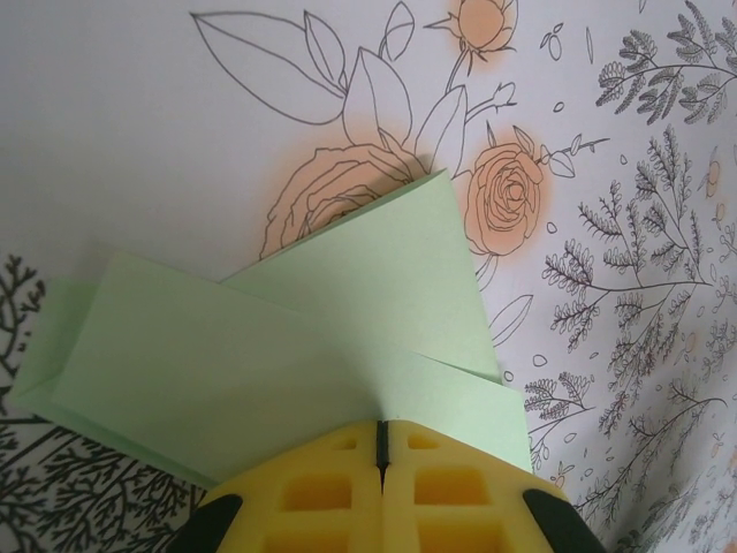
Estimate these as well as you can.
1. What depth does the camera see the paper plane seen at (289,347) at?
79 mm or so.
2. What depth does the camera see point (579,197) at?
122 mm or so.
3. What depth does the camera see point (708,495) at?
240 mm or so.
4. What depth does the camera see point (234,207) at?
70 mm or so.
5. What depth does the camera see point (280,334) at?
77 mm or so.
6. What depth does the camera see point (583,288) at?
131 mm or so.
